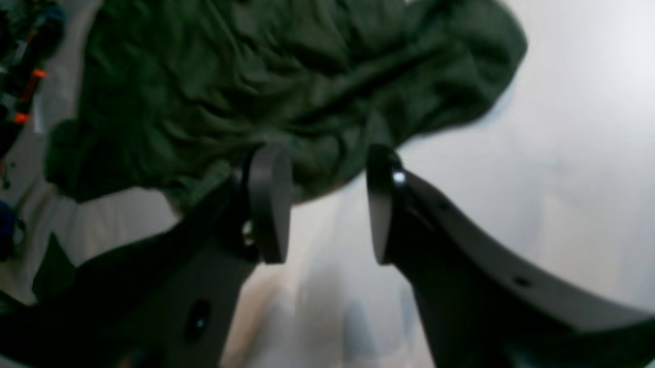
Pixel (x=253, y=304) closer than 20 centimeters to the lens? Answer yes or no.
Answer: No
Answer this for the image: pixel (x=558, y=55) closer to the camera than pixel (x=38, y=146)? Answer yes or no.
Answer: Yes
How much is the distance from pixel (x=303, y=143) to pixel (x=253, y=304)? Reply in plain English.
Answer: Just about 14.9 centimeters.
Is it pixel (x=303, y=143) or pixel (x=13, y=217) that's closer to the camera? Reply in plain English.
Answer: Pixel (x=303, y=143) is nearer the lens.
Check whether the distance from the camera to pixel (x=624, y=79) is below 10 centimeters. Answer yes or no.
Answer: No
How far would I have to move to get from pixel (x=38, y=146) to pixel (x=624, y=79) in a straight line? Reply in plain English.
Answer: It's about 80.3 centimeters.
